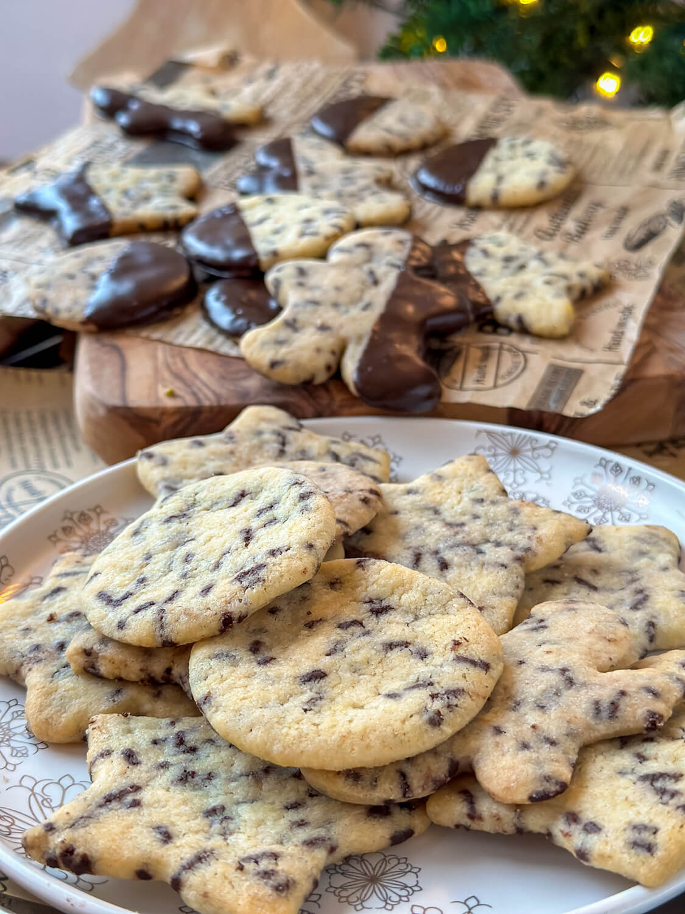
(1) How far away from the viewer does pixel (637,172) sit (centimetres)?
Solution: 46.3 centimetres
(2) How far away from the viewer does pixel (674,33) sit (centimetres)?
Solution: 49.7 centimetres
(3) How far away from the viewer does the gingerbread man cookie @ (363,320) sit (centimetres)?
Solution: 37.8 centimetres
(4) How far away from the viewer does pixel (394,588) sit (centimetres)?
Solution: 29.2 centimetres
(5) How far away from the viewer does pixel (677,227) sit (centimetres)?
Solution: 42.9 centimetres
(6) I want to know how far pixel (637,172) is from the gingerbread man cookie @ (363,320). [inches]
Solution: 5.6 inches
